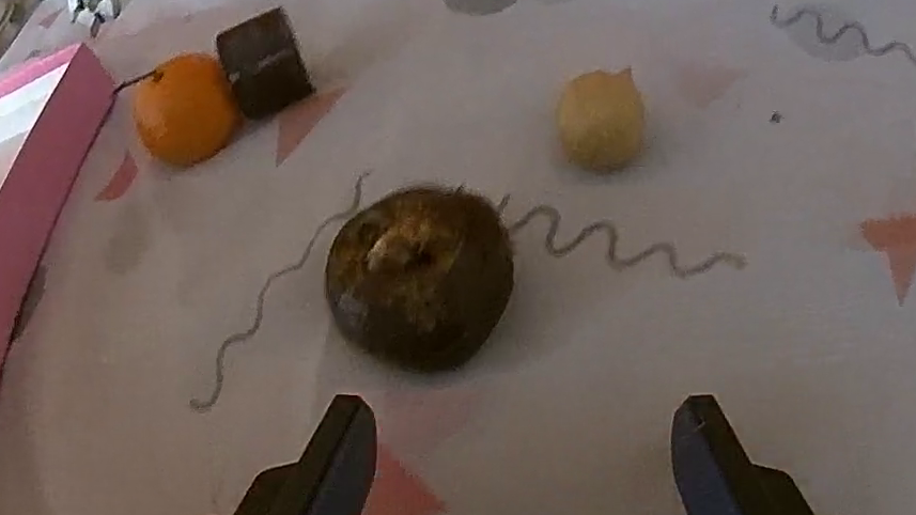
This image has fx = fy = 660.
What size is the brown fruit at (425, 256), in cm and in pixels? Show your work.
Real size ≈ 4.4 cm
Edge pixels: (385, 363), (452, 188)
Size in pixels = √((452 - 385)² + (363 - 188)²) = 187 px
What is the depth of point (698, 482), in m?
0.100
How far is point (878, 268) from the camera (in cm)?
14.3
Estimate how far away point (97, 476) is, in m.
0.144
